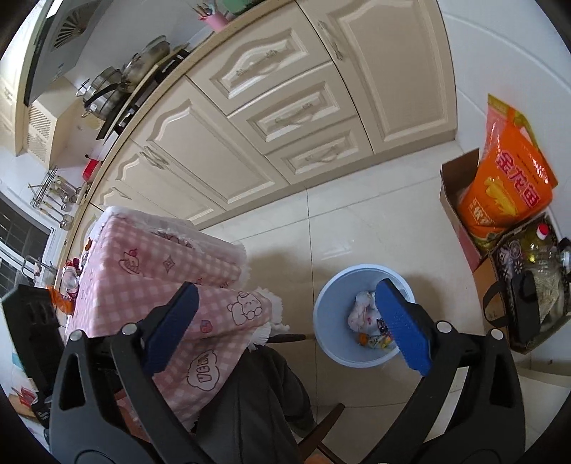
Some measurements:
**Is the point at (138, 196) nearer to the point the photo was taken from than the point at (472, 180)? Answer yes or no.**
no

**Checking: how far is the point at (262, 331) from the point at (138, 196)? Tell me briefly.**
Around 111.0 cm, point to point.

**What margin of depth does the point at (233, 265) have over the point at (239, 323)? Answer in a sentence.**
It's 13.3 cm farther away.

